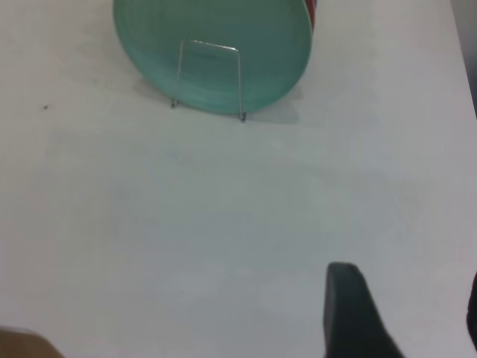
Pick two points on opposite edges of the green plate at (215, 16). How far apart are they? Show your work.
Actual span ≈ 19.7 cm
Edge pixels: (131, 60), (308, 60)
Apparent span = 308 − 131 = 177 px
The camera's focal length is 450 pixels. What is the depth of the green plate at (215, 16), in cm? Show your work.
Distance from the camera = focal length × actual span ÷ apparent span = 450 × 19.7 ÷ 177 = 50.1 cm
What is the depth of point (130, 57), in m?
0.51
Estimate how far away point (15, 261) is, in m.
0.43
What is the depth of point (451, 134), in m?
0.56
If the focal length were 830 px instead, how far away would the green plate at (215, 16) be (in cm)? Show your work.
Distance from the camera = focal length × actual span ÷ apparent span = 830 × 19.7 ÷ 177 = 92.4 cm
